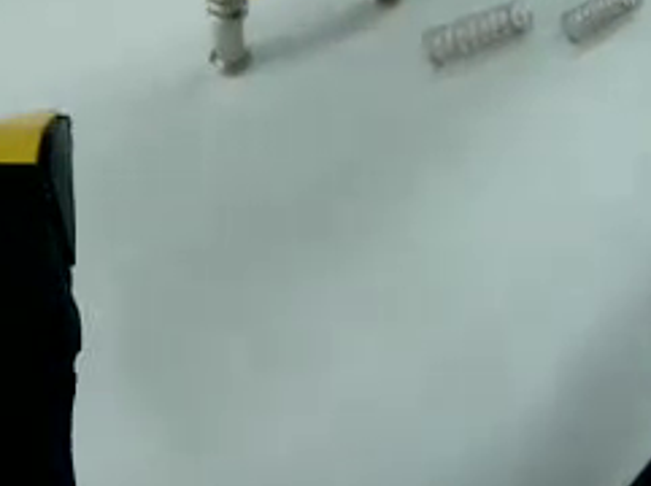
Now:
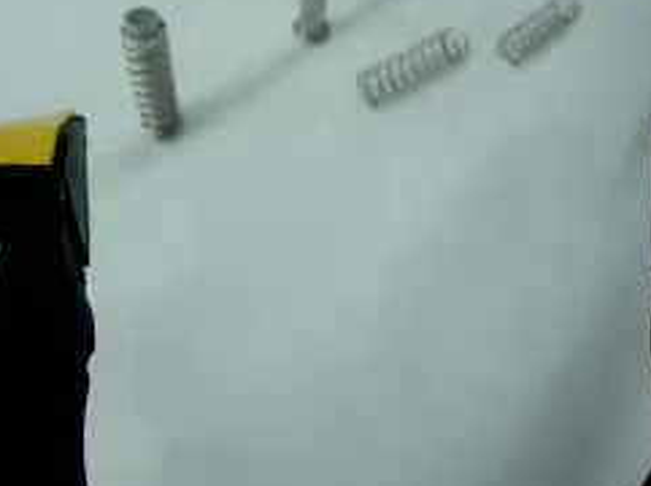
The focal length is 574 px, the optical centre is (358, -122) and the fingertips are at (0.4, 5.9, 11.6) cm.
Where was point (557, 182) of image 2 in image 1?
[604, 154]
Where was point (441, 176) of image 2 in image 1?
[493, 136]
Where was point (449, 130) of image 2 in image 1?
[508, 98]
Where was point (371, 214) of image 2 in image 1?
[422, 163]
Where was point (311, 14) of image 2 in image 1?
out of view
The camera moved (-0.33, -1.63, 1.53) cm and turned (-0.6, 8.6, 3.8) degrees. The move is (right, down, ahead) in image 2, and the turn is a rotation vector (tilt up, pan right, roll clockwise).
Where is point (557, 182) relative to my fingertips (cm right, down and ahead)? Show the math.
In image 1: (604, 154)
Lens distortion: too large to triangulate
Depth by eye: about 18.6 cm
Right of the camera: about 7.5 cm
Down from the camera: about 11.5 cm
From the fingertips = (right, down, depth) - fingertips = (7.5, 11.5, 18.6) - (0.4, 5.9, 11.6) = (7.1, 5.6, 7.0) cm
Would closing now pinch that exact spot? no
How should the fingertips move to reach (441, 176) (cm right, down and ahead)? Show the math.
In image 1: (493, 136)
Lens distortion: too large to triangulate
Depth by eye: about 18.8 cm
Right of the camera: about 3.0 cm
Down from the camera: about 10.9 cm
From the fingertips = (right, down, depth) - fingertips = (3.0, 10.9, 18.8) - (0.4, 5.9, 11.6) = (2.6, 5.0, 7.2) cm
Would closing now pinch that exact spot? no
